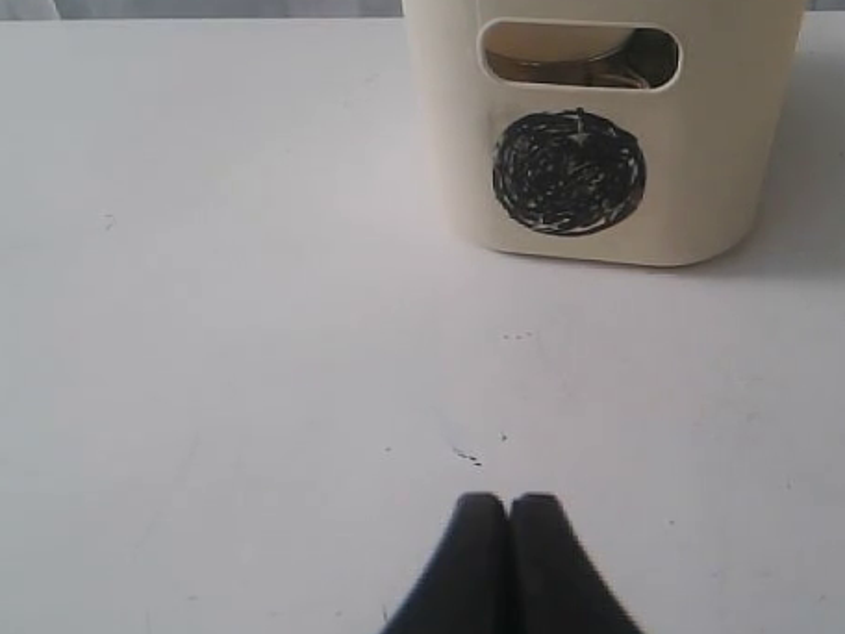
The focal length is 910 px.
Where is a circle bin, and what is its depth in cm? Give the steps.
Location: (640, 177)
Edges: (419, 89), (784, 89)
Size in pixels = 784 − 419 = 365 px
Actual size ≈ 15.1 cm
Distance = focal length × actual size ÷ size in pixels = 910 × 15.1 ÷ 365 = 37.6 cm
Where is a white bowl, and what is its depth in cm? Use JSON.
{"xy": [542, 43], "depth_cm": 37.7}
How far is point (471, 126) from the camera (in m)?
0.388
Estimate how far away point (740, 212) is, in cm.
41.1
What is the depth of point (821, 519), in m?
0.306
